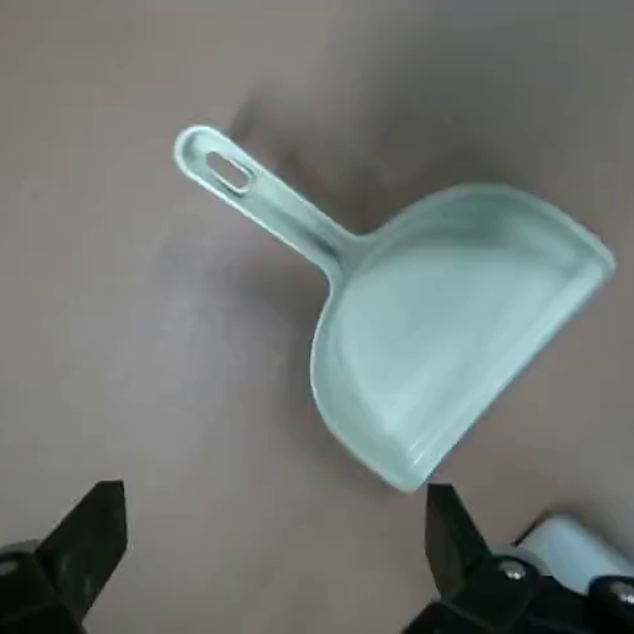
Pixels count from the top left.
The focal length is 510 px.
How far should the hand move laterally to line up with the dustpan at (449, 342)? In cm, please. No need to be exact.
12 to the right
How far forward along the tool axis does the dustpan at (449, 342) sit relative to the gripper's fingertips? In cm, please. No need to be exact. Leave out the unit.
25
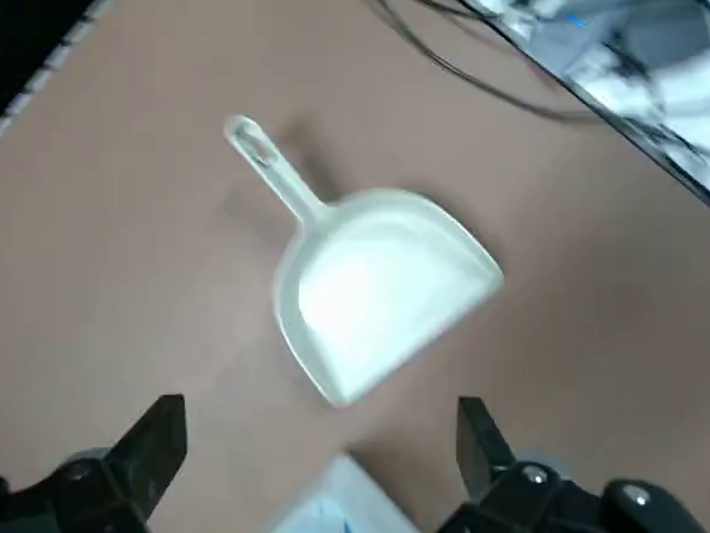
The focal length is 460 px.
How far should the hand move laterally to line up with the dustpan at (375, 283)? In cm, please. No need to be exact.
3 to the right
How far forward along the tool axis does the dustpan at (375, 283) sit relative to the gripper's fingertips? In cm, please. No need to be exact. Leave out the unit.
36
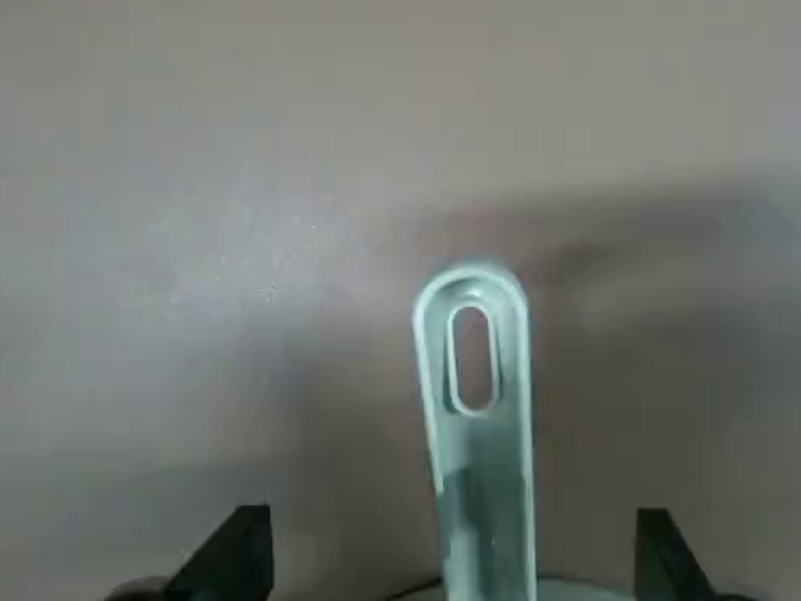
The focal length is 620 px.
How far forward along the tool axis does the dustpan at (483, 451) sit relative to the gripper's fingertips? In cm, please. No need to be exact. Leave out the unit.
4
